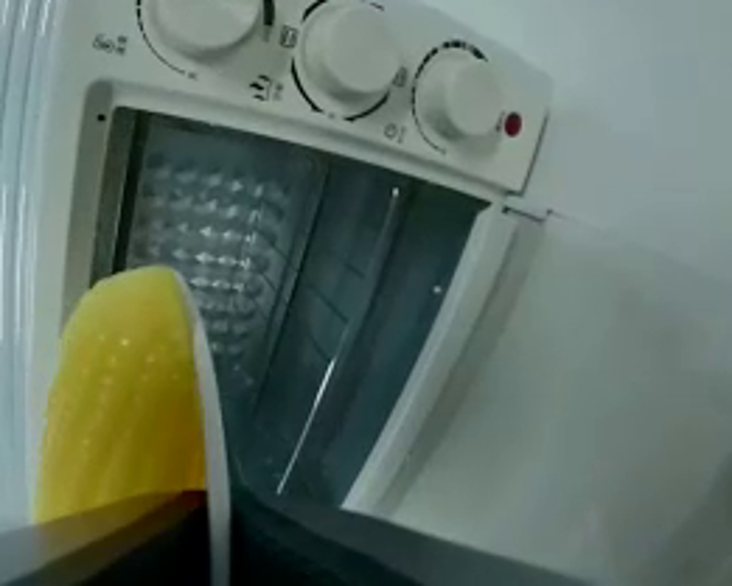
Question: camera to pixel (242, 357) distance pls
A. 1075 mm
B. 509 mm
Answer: B. 509 mm

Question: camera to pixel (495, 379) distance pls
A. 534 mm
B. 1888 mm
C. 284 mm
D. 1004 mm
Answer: C. 284 mm

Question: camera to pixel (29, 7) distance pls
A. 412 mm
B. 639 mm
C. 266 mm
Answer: C. 266 mm

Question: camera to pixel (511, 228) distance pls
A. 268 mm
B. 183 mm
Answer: A. 268 mm

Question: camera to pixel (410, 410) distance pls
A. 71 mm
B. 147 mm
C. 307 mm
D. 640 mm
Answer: C. 307 mm

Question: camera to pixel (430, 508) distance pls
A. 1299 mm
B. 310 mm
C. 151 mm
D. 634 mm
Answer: B. 310 mm

